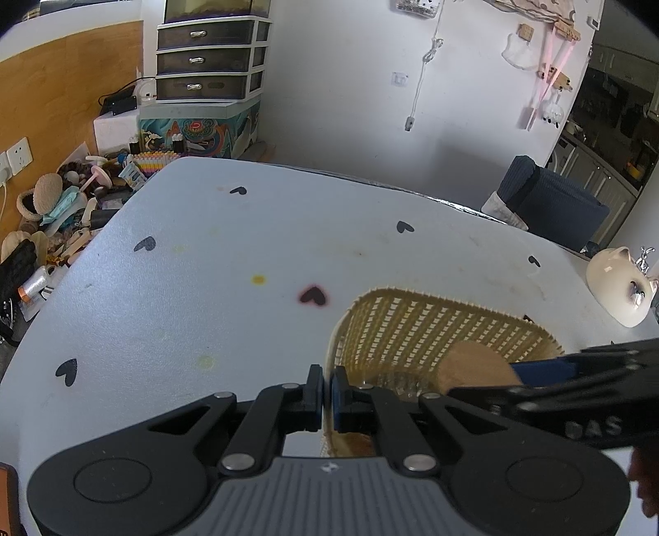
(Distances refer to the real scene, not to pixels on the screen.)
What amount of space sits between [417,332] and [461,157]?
1.067 metres

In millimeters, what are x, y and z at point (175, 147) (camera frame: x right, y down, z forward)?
(-466, -468, 766)

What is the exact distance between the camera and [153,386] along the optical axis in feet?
0.729

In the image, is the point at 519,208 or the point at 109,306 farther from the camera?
the point at 519,208

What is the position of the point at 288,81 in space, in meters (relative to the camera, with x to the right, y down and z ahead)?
(-0.143, -0.781, 0.878)

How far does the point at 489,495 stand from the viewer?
0.149 feet

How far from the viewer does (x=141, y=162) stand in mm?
730

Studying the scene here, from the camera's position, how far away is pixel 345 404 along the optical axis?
9.9 cm

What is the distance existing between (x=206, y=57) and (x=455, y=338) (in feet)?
3.205

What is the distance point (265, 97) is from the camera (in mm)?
933

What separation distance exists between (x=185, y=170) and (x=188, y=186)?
5.9 centimetres

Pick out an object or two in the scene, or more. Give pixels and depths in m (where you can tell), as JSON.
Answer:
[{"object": "white cat-shaped ceramic pot", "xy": [618, 284]}, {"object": "dark chair", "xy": [551, 198], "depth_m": 0.620}, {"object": "yellow woven plastic basket", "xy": [432, 326], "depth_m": 0.211}]

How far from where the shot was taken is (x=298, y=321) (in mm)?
293

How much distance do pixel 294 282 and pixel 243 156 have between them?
825 millimetres

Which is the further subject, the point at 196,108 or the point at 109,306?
the point at 196,108

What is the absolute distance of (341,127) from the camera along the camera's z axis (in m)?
0.997

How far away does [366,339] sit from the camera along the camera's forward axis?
21.5 centimetres

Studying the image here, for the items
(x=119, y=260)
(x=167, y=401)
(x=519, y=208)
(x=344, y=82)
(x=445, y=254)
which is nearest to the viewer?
(x=167, y=401)
